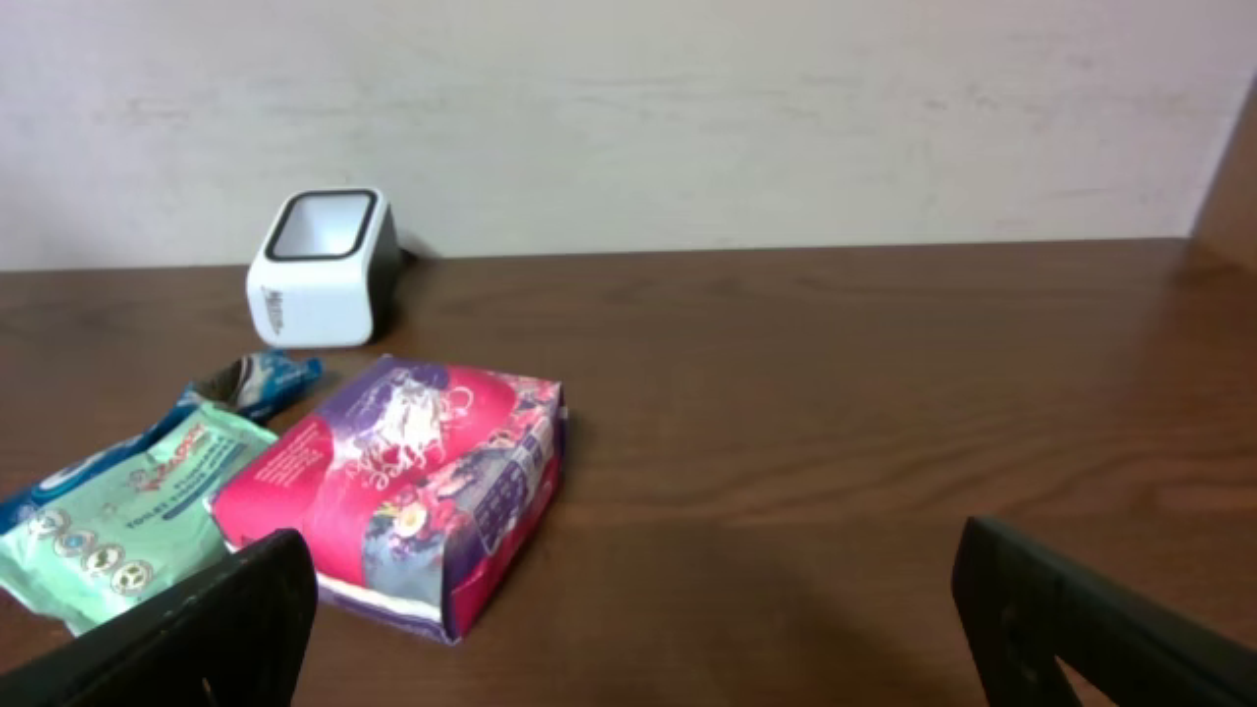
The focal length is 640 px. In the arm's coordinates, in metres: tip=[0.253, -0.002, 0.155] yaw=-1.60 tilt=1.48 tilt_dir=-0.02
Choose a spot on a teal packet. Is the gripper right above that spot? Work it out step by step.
Teal packet: pixel (120, 539)
Going straight down, the gripper lands: below the picture
Gap right in the picture ≈ -0.224 m
Gap up in the picture ≈ 0.130 m
Picture right, in the arm's axes = (cos(yaw), sin(yaw)) = (cos(-1.60), sin(-1.60)) = (-0.029, -1.000)
Picture up, in the arm's axes = (-sin(yaw), cos(yaw)) = (1.000, -0.029)
Move = gap right · picture right + gap up · picture up = -0.224 · (-0.029, -1.000) + 0.130 · (1.000, -0.029) = (0.136, 0.220) m
Target = tip + move = (0.253, -0.002) + (0.136, 0.220) = (0.389, 0.218) m
Length of the move = √(0.136² + 0.220²) = 0.259 m
Lined up (within 0.02 m)? 0.259 ≥ 0.02, so no
